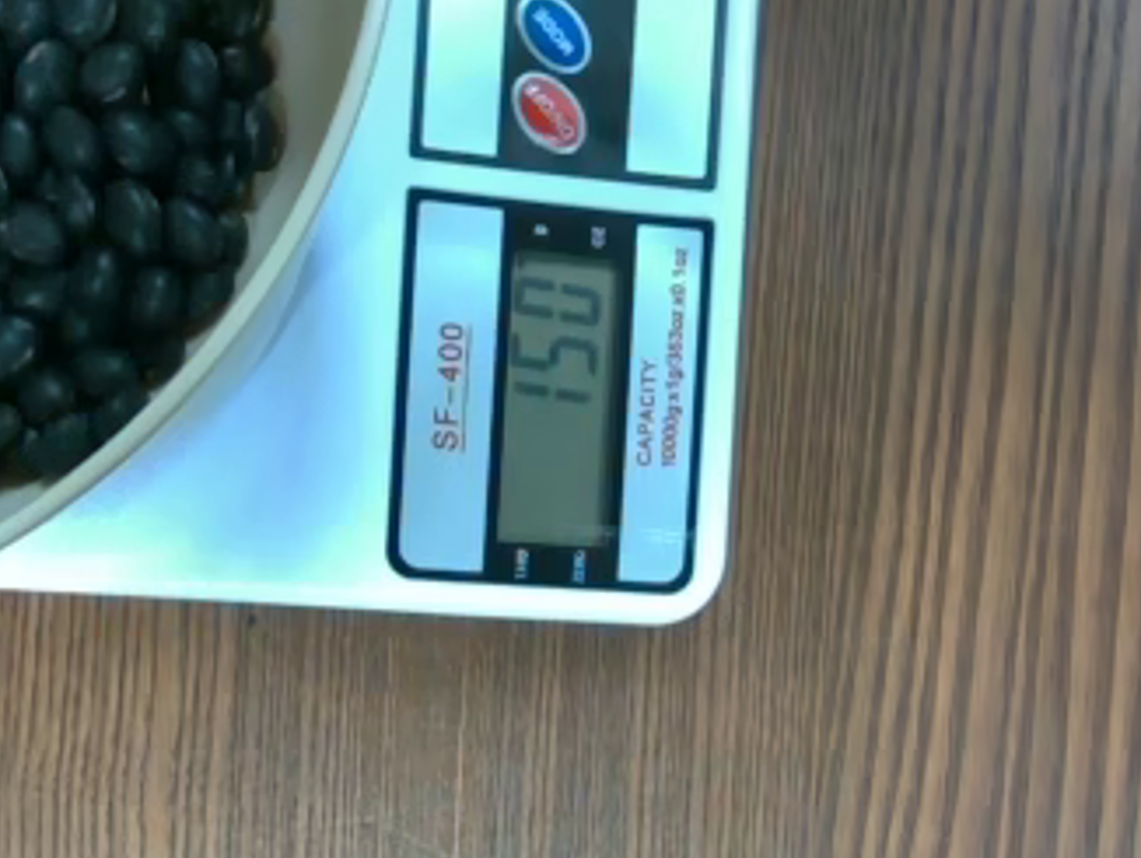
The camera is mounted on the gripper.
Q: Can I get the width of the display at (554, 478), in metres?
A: 0.019 m
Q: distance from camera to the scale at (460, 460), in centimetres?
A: 19.9 cm
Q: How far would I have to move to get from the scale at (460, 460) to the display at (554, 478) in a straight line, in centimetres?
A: 1.7 cm
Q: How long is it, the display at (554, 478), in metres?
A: 0.051 m
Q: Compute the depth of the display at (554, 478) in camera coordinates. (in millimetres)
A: 202 mm
